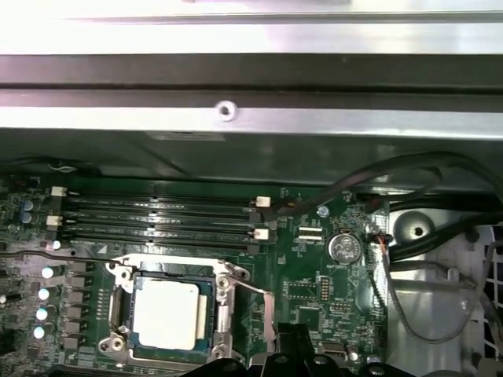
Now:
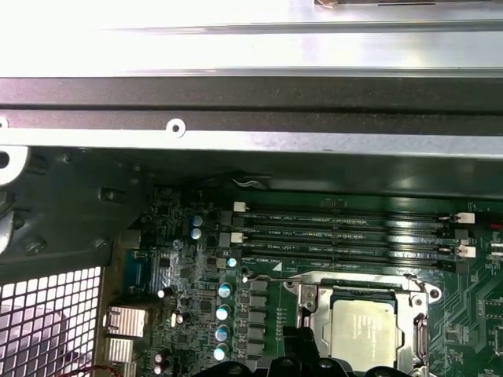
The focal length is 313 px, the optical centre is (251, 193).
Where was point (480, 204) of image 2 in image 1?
[293, 189]
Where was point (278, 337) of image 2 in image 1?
[99, 316]
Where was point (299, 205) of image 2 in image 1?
[125, 190]
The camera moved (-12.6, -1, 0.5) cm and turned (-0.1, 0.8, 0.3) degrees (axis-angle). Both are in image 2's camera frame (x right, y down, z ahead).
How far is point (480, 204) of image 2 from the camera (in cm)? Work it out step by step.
Same point in image 1: (293, 189)
Lens distortion: small
Without the rotation = (293, 189) rotated by (0.1, -0.8, -0.3) degrees = (289, 188)
Shift in x = 289 − 480 = -191 px
Pixels from centre = 289 − 251 = 38 px
Depth = (focal length × move right − pixels from centre × move ahead) / shift = (313 × (-12.6) − 38 × 0.5) / (-191) = (-3943.8 − 19) / (-191) = -3962.8 / (-191) = 20.7 cm
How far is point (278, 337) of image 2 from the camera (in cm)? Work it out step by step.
Same point in image 1: (99, 316)
Lens distortion: small
Without the rotation = (99, 316) rotated by (0.1, -0.8, -0.3) degrees = (94, 317)
Shift in x = 94 − 278 = -184 px
Pixels from centre = 94 − 251 = -157 px
Depth = (focal length × move right − pixels from centre × move ahead) / shift = (313 × (-12.6) − (-157) × 0.5) / (-184) = (-3943.8 − (-78.5)) / (-184) = -3865.3 / (-184) = 21.0 cm
